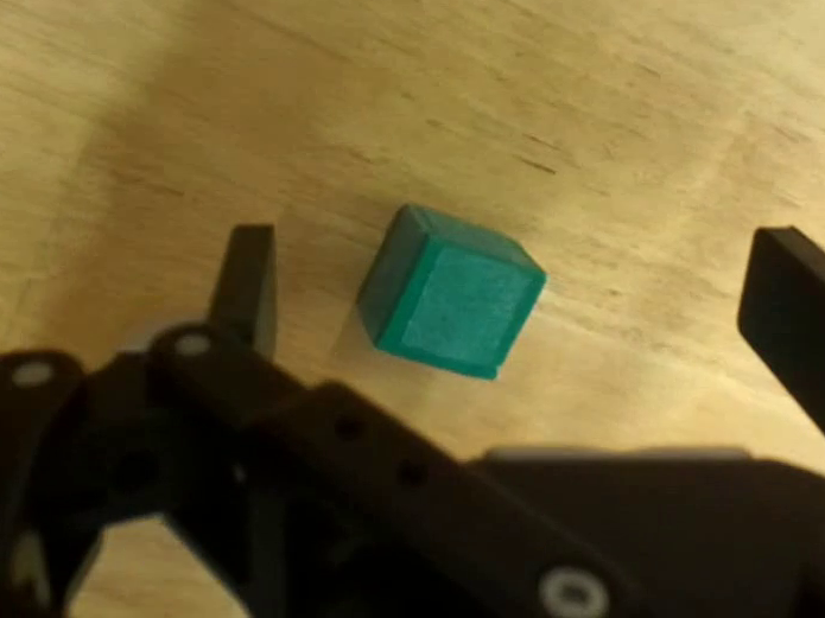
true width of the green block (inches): 1.7
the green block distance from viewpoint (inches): 8.7
